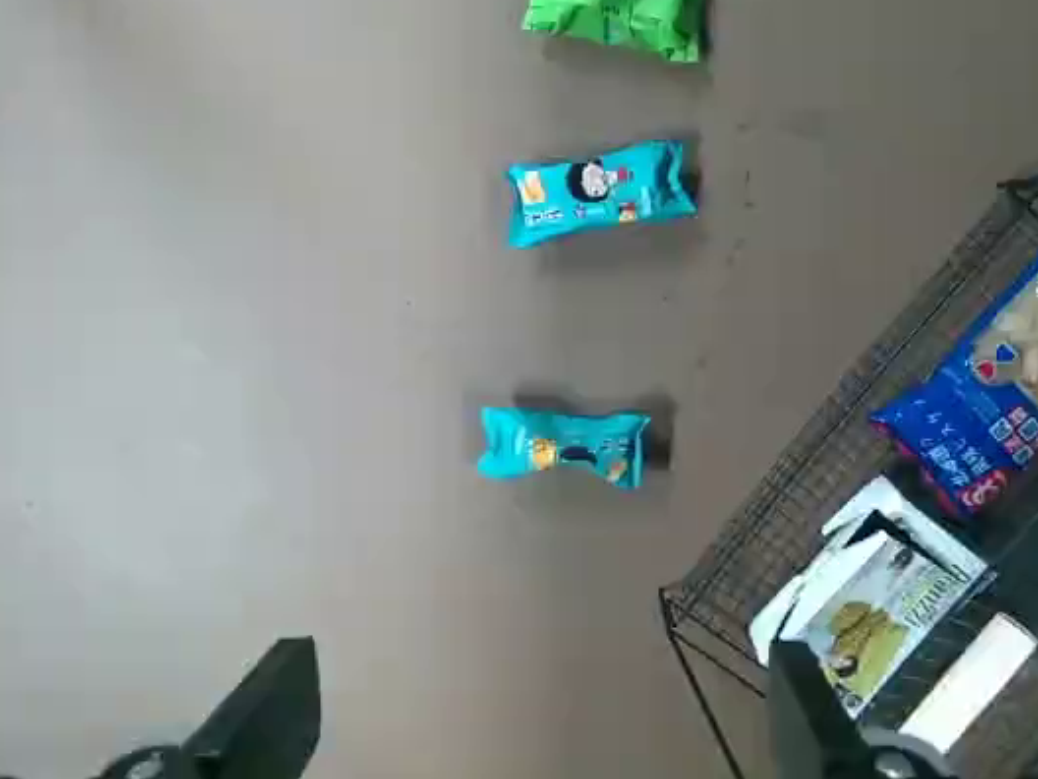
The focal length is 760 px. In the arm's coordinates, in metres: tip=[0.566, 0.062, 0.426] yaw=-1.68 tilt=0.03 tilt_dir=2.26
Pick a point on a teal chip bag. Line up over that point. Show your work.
Teal chip bag: at (523, 439)
Where the gripper would land: (593, 374)
Gap right in the picture ≈ -0.048 m
Gap up in the picture ≈ -0.039 m
Picture right, in the arm's axes = (cos(yaw), sin(yaw)) = (cos(-1.68), sin(-1.68)) = (-0.109, -0.994)
Picture up, in the arm's axes = (-sin(yaw), cos(yaw)) = (0.994, -0.109)
Move = gap right × picture right + gap up × picture up = -0.048 × (-0.109, -0.994) + (-0.039) × (0.994, -0.109) = (-0.034, 0.052) m
Goal = tip + move = (0.566, 0.062) + (-0.034, 0.052) = (0.532, 0.114) m
Distance to move = √((-0.034)² + 0.052²) = 0.062 m
Lined up before moving (within 0.02 m)? 0.062 ≥ 0.02, so no
